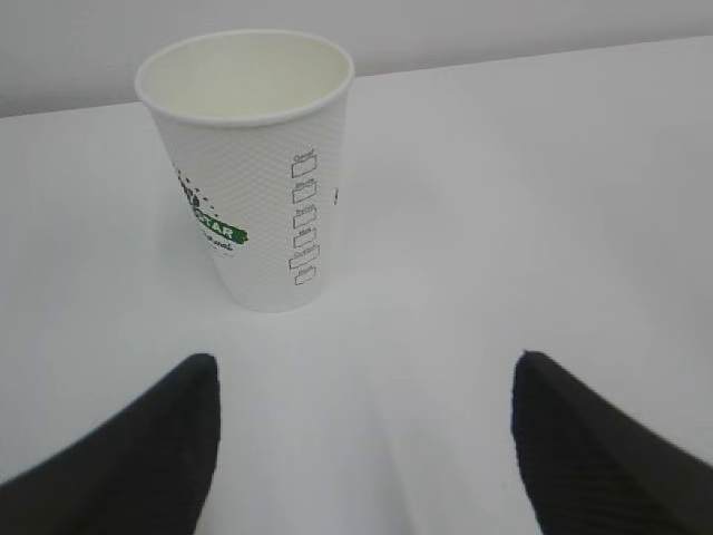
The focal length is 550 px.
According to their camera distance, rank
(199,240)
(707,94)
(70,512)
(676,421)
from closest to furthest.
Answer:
1. (70,512)
2. (676,421)
3. (199,240)
4. (707,94)

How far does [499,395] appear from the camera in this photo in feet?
0.786

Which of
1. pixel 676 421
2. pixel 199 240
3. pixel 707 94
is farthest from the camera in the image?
pixel 707 94

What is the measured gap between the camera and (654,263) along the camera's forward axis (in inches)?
11.86

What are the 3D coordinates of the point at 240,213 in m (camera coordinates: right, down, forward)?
(-0.048, -0.015, 0.226)

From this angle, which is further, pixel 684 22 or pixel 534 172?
pixel 684 22

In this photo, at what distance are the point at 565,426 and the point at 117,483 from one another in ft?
0.226

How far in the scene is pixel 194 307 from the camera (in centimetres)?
28.1

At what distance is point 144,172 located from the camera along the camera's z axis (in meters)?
0.375

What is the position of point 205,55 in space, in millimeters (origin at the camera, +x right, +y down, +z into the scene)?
(-68, -88, 248)

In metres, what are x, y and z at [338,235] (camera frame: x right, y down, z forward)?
(-0.011, -0.008, 0.322)

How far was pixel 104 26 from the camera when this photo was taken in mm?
432

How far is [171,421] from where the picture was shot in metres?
0.091

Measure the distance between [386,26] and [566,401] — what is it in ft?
1.491

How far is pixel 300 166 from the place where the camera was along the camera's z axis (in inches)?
8.47

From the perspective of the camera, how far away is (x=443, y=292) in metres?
0.287

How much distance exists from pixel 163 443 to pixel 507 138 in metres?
0.363

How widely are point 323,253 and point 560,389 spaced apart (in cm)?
18.1

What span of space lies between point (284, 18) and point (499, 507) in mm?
402

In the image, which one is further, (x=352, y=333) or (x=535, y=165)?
(x=535, y=165)

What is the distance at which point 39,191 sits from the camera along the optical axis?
1.177ft

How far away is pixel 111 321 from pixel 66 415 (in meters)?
0.053

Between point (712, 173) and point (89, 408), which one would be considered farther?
point (712, 173)
